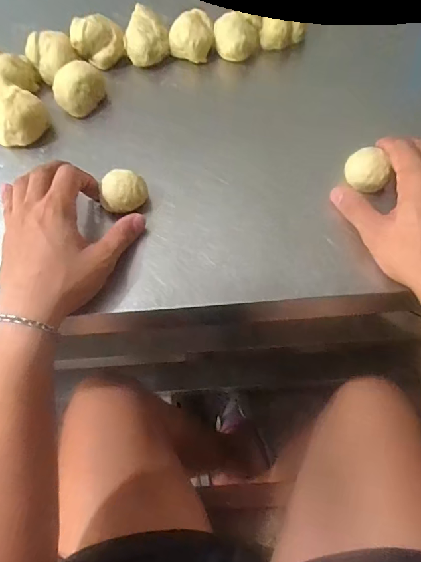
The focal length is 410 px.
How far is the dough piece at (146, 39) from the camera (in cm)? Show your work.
Edges: (140, 4), (140, 68)
Actual size ≈ 7.4 cm
Size in pixels = 68 − 4 = 64 px
Distance = focal length × actual size ÷ size in pixels = 410 × 7.4 ÷ 64 = 47.4 cm
